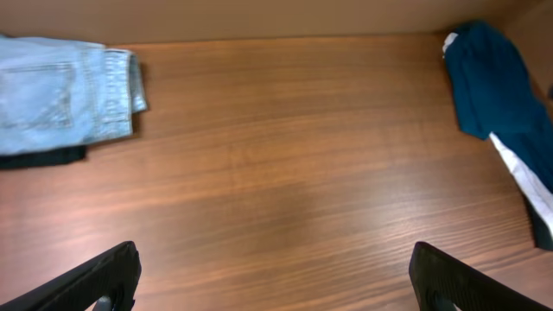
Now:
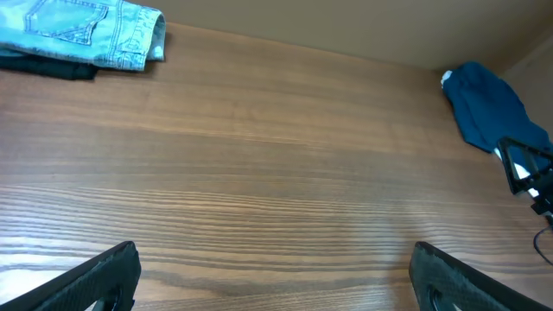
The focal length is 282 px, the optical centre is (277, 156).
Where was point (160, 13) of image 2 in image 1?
[129, 54]
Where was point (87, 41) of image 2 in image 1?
[68, 121]
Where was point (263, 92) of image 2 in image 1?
[255, 123]
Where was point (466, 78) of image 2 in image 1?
[470, 45]
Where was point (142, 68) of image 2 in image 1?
[129, 134]
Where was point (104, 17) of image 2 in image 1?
[72, 80]
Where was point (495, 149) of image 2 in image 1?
[490, 135]
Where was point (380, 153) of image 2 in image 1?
[375, 170]
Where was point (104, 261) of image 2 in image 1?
on the gripper
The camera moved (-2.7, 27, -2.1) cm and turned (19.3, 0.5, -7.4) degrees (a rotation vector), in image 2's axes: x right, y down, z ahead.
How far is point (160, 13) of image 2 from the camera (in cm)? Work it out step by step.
In image 1: (129, 54)
Lens distortion: small
With the camera's turn undone = (129, 54) rotated by (-19.3, -0.5, 7.4) degrees = (144, 136)
Parallax in y = 136 - 13 = 123 px
Pixels from centre = 136 - 156 = -20 px
Depth = (focal length × move down - pixels from centre × move ahead) / parallax = (282 × 27 - (-20) × (-2.1)) / 123 = (7614 - 42) / 123 = 7572 / 123 = 61.6 cm
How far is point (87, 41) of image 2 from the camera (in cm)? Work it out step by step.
In image 1: (68, 121)
Lens distortion: small
With the camera's turn undone = (68, 121) rotated by (-19.3, -0.5, 7.4) degrees = (64, 190)
Parallax in y = 190 - 41 = 149 px
Pixels from centre = 190 - 156 = 34 px
Depth = (focal length × move down - pixels from centre × move ahead) / parallax = (282 × 27 - 34 × (-2.1)) / 149 = (7614 - (-71.4)) / 149 = 7685.4 / 149 = 51.6 cm
